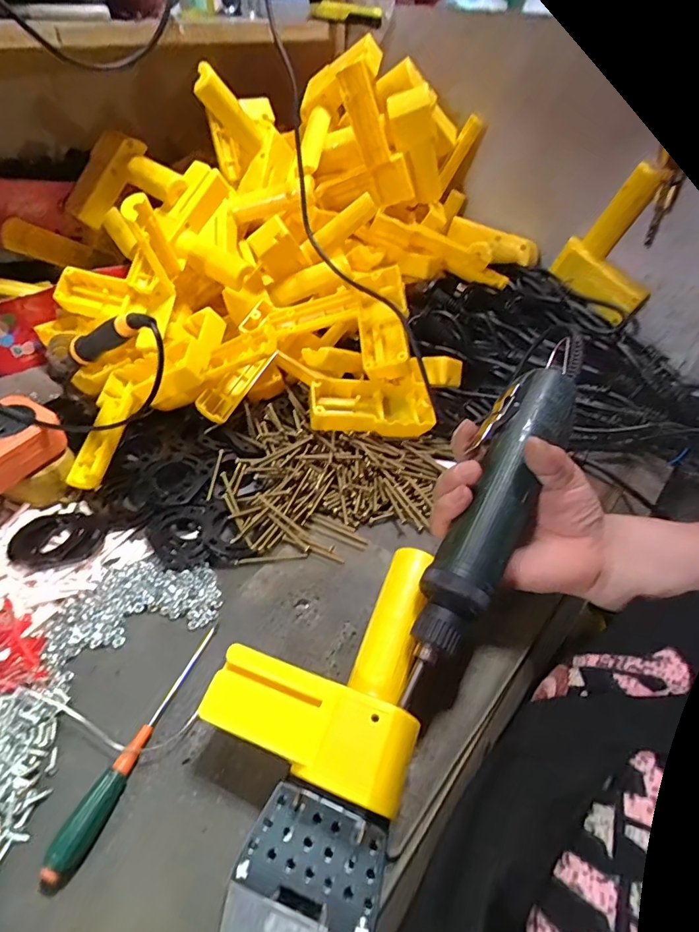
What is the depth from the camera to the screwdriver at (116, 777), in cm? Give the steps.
Opposite edges: (214, 626), (47, 892)
Actual size across the line of sight ≈ 18.6 cm
Size in the image = √((214 − 47)² + (892 − 626)²) = 314 px
Focal length ≈ 500 px
Depth = focal length × actual size ÷ size in the image = 500 × 18.6 ÷ 314 = 29.6 cm
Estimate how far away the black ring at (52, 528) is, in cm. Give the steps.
Opposite edges: (6, 551), (108, 529)
Actual size across the line of sight ≈ 8.0 cm
Size in the image = √((108 − 6)² + (551 − 529)²) = 104 px
Depth = focal length × actual size ÷ size in the image = 500 × 8.0 ÷ 104 = 38.5 cm
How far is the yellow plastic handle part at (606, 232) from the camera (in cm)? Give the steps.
Opposite edges: (667, 169), (566, 286)
Actual size across the line of sight ≈ 18.9 cm
Size in the image = √((667 − 566)² + (286 − 169)²) = 155 px
Depth = focal length × actual size ÷ size in the image = 500 × 18.9 ÷ 155 = 61.0 cm
